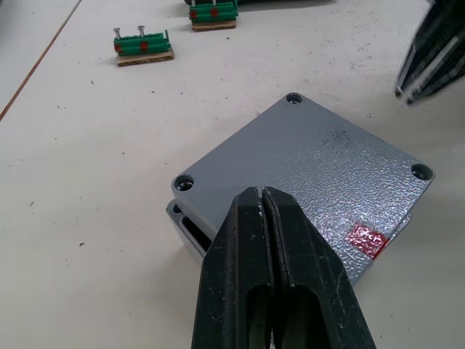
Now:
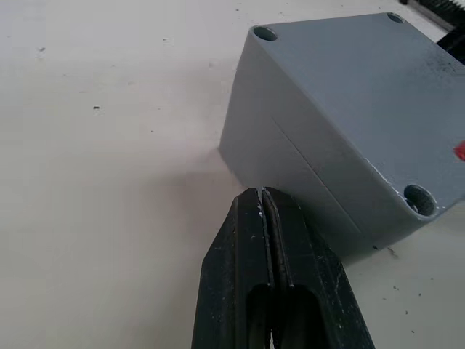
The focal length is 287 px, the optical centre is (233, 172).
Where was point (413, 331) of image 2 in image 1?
out of view
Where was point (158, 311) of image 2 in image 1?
out of view
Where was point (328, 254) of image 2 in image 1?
on the gripper
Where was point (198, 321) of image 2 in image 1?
on the gripper
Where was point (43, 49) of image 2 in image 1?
[32, 205]
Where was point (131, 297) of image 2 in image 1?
out of view
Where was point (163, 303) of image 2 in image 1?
out of view
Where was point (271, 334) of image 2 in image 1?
on the gripper
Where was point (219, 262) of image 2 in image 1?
on the gripper
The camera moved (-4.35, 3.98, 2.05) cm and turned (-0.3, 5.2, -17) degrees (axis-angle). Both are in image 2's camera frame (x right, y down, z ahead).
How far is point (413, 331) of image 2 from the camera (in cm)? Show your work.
Match in image 1: out of view, so can't triangulate
Depth ≈ 9.5 cm
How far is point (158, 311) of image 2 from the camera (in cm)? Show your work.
Match in image 1: out of view, so can't triangulate
Depth ≈ 8.1 cm
